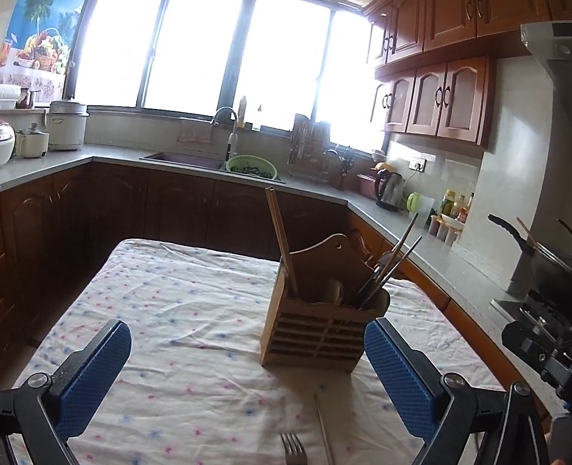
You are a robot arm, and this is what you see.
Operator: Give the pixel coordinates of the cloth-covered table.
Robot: (x=165, y=305)
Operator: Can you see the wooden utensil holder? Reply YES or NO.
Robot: YES
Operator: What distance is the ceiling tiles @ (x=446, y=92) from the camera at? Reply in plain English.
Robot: I don't see any ceiling tiles in this image.
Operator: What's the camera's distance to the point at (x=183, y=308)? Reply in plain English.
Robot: The point at (x=183, y=308) sits 0.429 metres from the camera.
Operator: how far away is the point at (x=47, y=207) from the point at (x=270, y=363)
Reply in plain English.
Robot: Taking depth into account, the point at (x=270, y=363) and the point at (x=47, y=207) are 1.178 metres apart.
